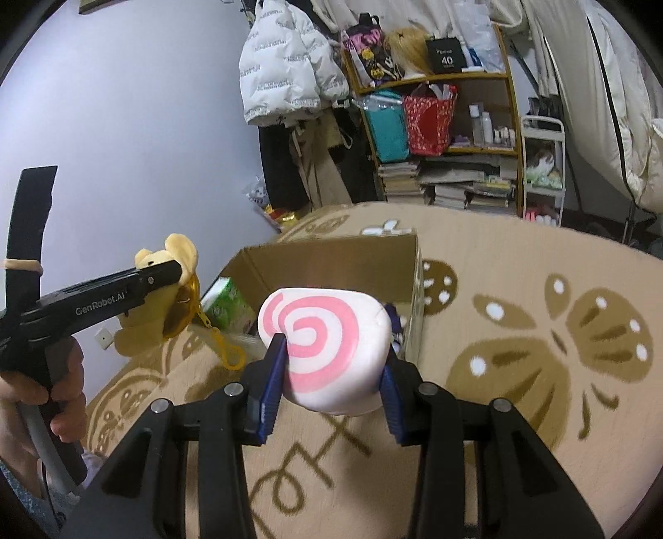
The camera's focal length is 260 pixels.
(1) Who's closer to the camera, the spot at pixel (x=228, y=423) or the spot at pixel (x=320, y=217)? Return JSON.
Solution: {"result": "spot at pixel (x=228, y=423)"}
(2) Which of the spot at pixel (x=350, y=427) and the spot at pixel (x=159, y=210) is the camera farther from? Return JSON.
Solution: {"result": "spot at pixel (x=159, y=210)"}
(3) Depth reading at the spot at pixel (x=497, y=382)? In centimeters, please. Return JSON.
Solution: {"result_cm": 20.7}
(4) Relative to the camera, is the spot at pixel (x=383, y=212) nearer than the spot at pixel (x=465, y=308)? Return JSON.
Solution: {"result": false}
